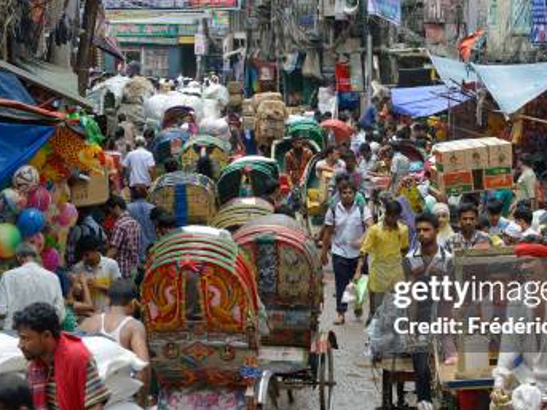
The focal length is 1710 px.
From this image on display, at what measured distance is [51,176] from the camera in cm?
1653

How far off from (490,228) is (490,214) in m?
0.50

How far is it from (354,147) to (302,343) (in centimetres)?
1759

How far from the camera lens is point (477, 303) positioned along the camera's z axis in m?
10.7

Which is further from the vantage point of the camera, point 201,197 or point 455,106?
point 455,106

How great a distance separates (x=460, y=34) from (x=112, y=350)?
110 feet

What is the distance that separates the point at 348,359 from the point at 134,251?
8.42 feet

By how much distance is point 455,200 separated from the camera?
21.9m

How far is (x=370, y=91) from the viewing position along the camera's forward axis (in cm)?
4665

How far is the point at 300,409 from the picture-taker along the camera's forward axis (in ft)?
46.2

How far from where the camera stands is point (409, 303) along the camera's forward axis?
11.4 m

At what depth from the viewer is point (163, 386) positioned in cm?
1150

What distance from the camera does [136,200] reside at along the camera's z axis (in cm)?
1895

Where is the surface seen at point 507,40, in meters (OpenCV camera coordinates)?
(4.65, -3.26, 33.82)

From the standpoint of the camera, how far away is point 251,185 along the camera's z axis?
2213 centimetres

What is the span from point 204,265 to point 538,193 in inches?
472

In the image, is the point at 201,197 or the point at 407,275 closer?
the point at 407,275

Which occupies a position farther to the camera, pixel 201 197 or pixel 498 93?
pixel 498 93

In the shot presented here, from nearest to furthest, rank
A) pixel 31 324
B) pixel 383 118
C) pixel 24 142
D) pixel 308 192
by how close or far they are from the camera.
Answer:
pixel 31 324, pixel 24 142, pixel 308 192, pixel 383 118

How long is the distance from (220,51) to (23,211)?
51.1 meters

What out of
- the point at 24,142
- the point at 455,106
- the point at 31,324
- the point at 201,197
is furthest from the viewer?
the point at 455,106

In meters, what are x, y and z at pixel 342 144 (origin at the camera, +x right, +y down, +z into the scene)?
(1.36, -1.20, 33.77)

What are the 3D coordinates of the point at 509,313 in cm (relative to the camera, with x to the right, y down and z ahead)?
(137, 63, 990)
